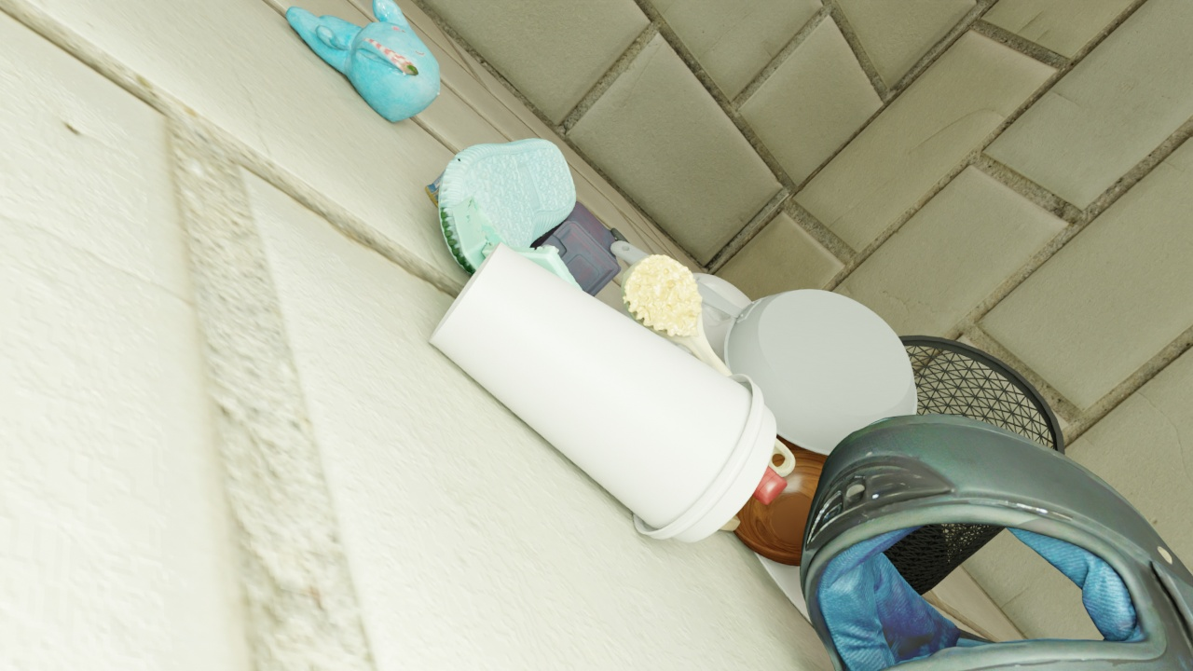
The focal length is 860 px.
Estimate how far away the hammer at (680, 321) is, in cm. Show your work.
Edges: (634, 261), (786, 487)
True size across the view ≈ 23.5 cm
Size in pixels = √((786 - 634)² + (487 - 261)²) = 272 px
Distance from the camera = focal length · true size / size in pixels = 860 · 23.5 / 272 = 74.3 cm
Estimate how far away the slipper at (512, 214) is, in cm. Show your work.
Edges: (439, 221), (571, 174)
True size across the view ≈ 13.4 cm
Size in pixels = √((571 - 439)² + (221 - 174)²) = 140 px
Distance from the camera = focal length · true size / size in pixels = 860 · 13.4 / 140 = 82.3 cm
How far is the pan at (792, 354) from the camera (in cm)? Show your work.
Edges: (696, 274), (831, 451)
True size across the view ≈ 22.5 cm
Size in pixels = √((831 - 696)² + (451 - 274)²) = 223 px
Distance from the camera = focal length · true size / size in pixels = 860 · 22.5 / 223 = 86.8 cm
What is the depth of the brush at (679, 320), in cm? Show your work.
Edges: (655, 255), (782, 475)
True size across the view ≈ 21.7 cm
Size in pixels = √((782 - 655)² + (475 - 255)²) = 254 px
Distance from the camera = focal length · true size / size in pixels = 860 · 21.7 / 254 = 73.5 cm
